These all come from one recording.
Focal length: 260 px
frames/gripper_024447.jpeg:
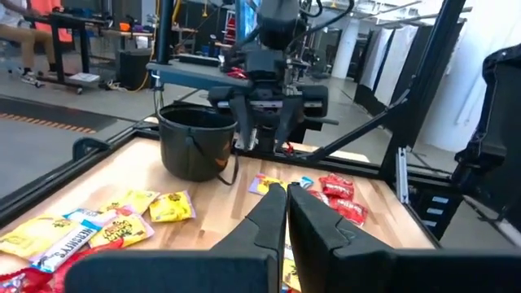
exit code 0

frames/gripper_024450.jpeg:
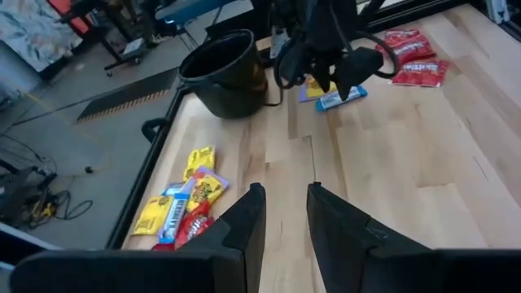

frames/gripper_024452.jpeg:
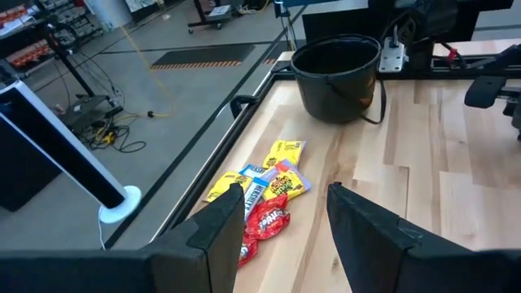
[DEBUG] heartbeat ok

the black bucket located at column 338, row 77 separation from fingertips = 0.406 m.
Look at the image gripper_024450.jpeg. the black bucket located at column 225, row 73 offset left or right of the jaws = Left by 0.081 m.
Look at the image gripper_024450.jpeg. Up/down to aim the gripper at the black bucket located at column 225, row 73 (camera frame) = Up.
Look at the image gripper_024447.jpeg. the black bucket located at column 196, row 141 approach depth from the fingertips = 0.396 m.
